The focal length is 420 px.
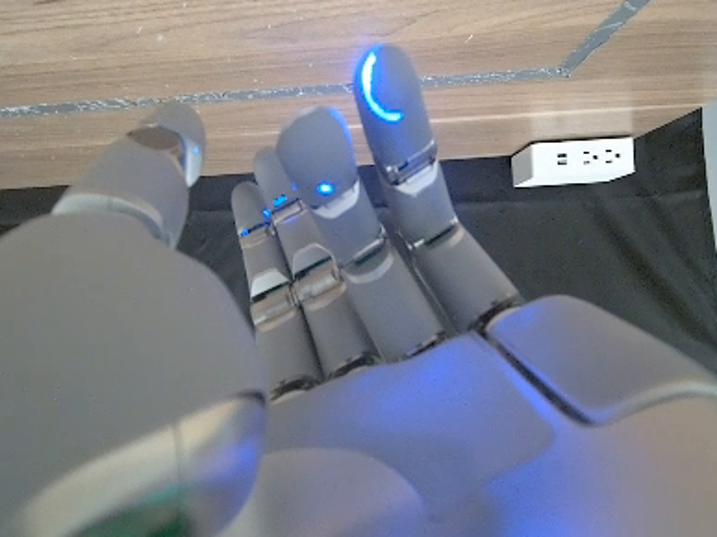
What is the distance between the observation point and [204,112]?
1.268 feet

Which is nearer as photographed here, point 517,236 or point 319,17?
point 319,17

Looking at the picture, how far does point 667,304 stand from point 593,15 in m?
0.482

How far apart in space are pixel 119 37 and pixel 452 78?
0.257 metres

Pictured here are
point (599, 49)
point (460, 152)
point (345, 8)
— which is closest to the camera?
point (345, 8)

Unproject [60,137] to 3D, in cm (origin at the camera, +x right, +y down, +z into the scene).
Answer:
(-30.3, -12.2, 41.2)

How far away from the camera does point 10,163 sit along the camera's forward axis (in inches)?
18.75

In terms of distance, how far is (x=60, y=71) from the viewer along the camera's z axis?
29.6cm

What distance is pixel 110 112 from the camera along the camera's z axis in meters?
0.368

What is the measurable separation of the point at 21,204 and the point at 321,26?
55.6cm

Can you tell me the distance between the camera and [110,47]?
0.273 m

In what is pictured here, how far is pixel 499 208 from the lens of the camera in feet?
2.093

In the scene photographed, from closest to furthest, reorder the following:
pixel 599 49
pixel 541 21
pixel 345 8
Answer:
pixel 345 8 < pixel 541 21 < pixel 599 49

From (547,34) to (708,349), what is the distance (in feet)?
1.714

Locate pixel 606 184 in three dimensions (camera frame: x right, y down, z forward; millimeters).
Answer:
(373, -117, 637)

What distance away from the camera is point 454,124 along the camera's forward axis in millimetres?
479

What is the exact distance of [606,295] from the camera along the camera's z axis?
25.01 inches

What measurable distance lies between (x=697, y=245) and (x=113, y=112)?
0.743 m

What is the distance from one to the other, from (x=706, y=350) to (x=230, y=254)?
689mm

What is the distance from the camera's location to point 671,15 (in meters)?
0.297

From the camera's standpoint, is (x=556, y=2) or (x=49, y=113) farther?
(x=49, y=113)

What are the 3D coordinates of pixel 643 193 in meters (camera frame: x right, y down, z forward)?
(0.420, -0.102, 0.626)

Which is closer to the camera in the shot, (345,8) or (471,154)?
(345,8)
